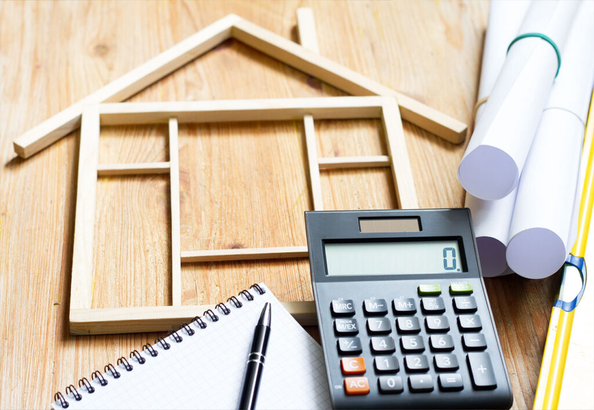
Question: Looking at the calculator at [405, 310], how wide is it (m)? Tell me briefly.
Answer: The true width of the calculator at [405, 310] is 0.107 m.

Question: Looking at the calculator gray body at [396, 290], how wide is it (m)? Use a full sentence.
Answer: The true width of the calculator gray body at [396, 290] is 0.111 m.

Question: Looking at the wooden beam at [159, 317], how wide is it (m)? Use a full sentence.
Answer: The true width of the wooden beam at [159, 317] is 0.014 m.

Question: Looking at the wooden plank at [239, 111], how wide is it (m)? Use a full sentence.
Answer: The true width of the wooden plank at [239, 111] is 0.014 m.

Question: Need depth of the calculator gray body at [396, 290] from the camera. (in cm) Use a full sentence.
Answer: From the viewpoint of this photo, the calculator gray body at [396, 290] is 53.5 cm away.

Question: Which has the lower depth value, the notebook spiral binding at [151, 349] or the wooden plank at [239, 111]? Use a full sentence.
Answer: Checking the notebook spiral binding at [151, 349] against the wooden plank at [239, 111], the one with less depth is the notebook spiral binding.

